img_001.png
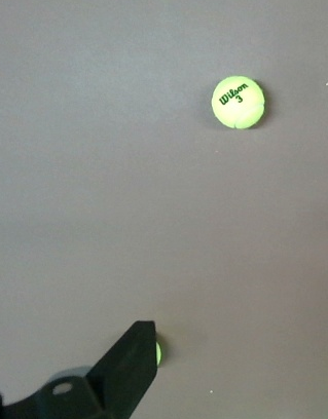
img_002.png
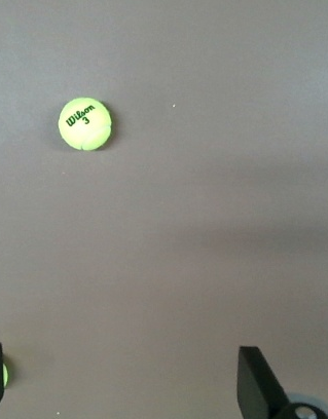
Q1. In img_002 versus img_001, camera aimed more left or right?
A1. Right.

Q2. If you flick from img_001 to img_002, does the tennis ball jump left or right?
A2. Left.

